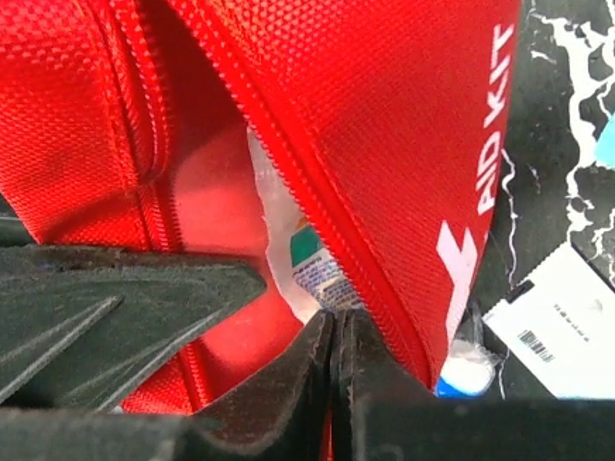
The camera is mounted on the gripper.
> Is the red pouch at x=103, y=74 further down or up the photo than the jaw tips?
up
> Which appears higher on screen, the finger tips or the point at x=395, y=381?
the finger tips
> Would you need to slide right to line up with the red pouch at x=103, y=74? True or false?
false
